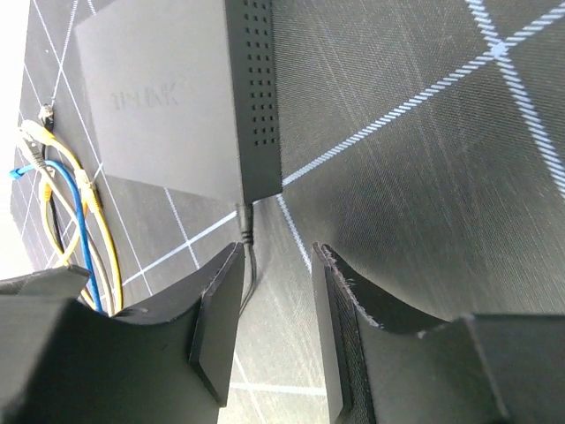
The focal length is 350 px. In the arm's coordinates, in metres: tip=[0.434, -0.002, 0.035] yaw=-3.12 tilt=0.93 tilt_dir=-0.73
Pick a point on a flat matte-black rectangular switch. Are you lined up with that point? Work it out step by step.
Flat matte-black rectangular switch: pixel (169, 98)
Going straight down, the gripper lands at: (309, 240)
Error right in the picture ≈ -0.067 m
Error up in the picture ≈ 0.064 m
Picture right, in the arm's axes = (cos(yaw), sin(yaw)) = (cos(-3.12), sin(-3.12)) = (-1.000, -0.022)
Picture up, in the arm's axes = (-sin(yaw), cos(yaw)) = (0.022, -1.000)
Move = error right × picture right + error up × picture up = -0.067 × (-1.000, -0.022) + 0.064 × (0.022, -1.000) = (0.068, -0.063) m
Target = tip + move = (0.434, -0.002) + (0.068, -0.063) = (0.502, -0.065) m
Distance to move = √(0.068² + (-0.063)²) = 0.093 m
Lined up (within 0.02 m)? 0.093 ≥ 0.02, so no
